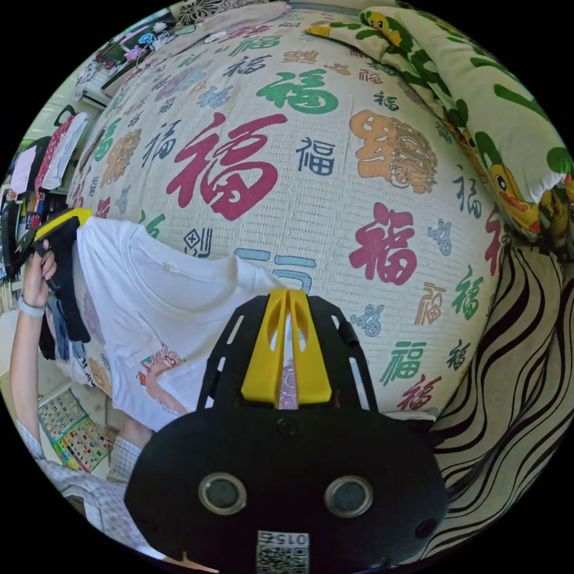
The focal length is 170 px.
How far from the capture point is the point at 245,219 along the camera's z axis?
22.5 centimetres

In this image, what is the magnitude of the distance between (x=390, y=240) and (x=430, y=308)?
13.7cm

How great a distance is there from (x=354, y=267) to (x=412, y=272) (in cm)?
9.8

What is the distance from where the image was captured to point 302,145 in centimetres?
20.4

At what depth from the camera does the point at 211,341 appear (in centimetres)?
25.3

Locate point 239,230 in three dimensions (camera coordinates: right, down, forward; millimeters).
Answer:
(-66, -78, 228)

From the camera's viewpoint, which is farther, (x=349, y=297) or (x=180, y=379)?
(x=180, y=379)

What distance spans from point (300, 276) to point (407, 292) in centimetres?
16.7

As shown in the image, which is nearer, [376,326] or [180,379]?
[376,326]

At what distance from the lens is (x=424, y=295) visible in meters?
0.23

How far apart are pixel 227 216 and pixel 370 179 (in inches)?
8.27

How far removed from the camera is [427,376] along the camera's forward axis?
251 mm

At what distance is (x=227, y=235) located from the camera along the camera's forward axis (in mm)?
230

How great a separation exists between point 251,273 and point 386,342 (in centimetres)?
23.2

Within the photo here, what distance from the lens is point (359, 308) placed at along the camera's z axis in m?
0.23

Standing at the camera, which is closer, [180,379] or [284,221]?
[284,221]

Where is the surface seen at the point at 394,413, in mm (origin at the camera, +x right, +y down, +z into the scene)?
(230, 268, 265)

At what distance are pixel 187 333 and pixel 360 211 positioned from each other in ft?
1.07

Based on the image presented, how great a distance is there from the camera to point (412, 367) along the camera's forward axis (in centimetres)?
24.8

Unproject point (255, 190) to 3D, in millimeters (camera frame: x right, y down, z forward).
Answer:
(-44, -132, 218)

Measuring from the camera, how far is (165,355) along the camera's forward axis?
0.897ft
